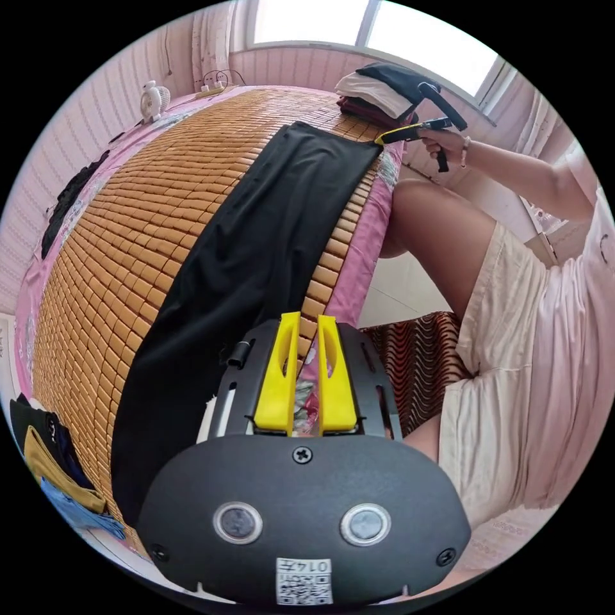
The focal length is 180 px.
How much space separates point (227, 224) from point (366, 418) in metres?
0.328

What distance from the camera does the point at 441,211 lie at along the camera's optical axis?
0.935 ft

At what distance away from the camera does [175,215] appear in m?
0.276

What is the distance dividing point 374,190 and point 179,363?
502 mm

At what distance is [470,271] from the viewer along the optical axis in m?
0.245

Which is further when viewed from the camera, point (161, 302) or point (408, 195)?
point (408, 195)

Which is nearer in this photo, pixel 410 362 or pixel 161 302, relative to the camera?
pixel 161 302

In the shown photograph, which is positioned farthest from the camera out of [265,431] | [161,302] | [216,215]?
[216,215]

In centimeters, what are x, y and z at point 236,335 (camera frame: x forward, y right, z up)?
(23.1, -9.9, -2.9)

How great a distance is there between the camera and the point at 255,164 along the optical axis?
12.72 inches

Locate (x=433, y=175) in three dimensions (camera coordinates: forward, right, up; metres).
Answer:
(1.334, 1.343, 1.494)

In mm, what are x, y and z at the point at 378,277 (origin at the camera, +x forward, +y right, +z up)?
(1004, 406, 210)

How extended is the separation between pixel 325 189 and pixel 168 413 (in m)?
0.470

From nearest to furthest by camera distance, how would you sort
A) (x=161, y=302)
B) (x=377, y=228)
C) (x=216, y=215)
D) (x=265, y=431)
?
(x=265, y=431) → (x=161, y=302) → (x=216, y=215) → (x=377, y=228)

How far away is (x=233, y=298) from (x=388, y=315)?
2.928 ft

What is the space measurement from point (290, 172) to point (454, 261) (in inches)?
15.04

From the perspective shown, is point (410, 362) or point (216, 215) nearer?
point (216, 215)

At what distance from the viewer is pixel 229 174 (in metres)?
0.313

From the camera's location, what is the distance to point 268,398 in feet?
0.225

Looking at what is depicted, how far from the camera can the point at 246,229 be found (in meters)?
0.271

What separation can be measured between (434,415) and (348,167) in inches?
23.00

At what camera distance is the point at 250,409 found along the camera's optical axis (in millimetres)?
63

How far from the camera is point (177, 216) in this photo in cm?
27.6
